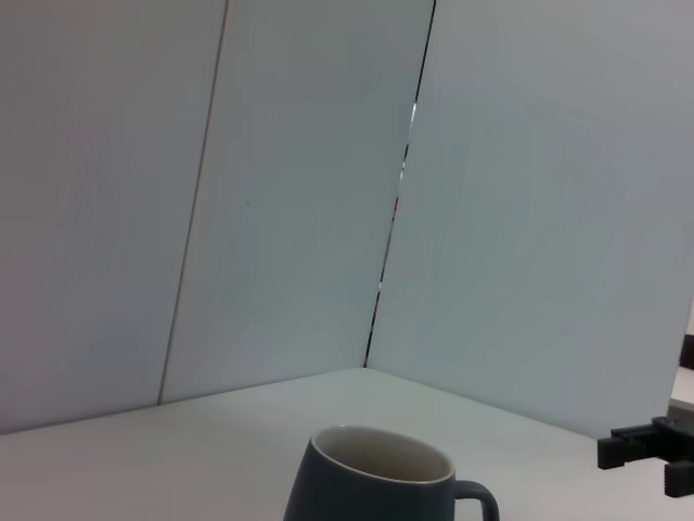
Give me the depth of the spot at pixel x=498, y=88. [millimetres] The spot at pixel x=498, y=88 sits about 858 millimetres away.
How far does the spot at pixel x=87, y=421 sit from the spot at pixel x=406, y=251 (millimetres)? Looks like 495 millimetres.
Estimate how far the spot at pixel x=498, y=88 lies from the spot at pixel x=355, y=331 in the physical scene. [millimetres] Close to 371 millimetres.
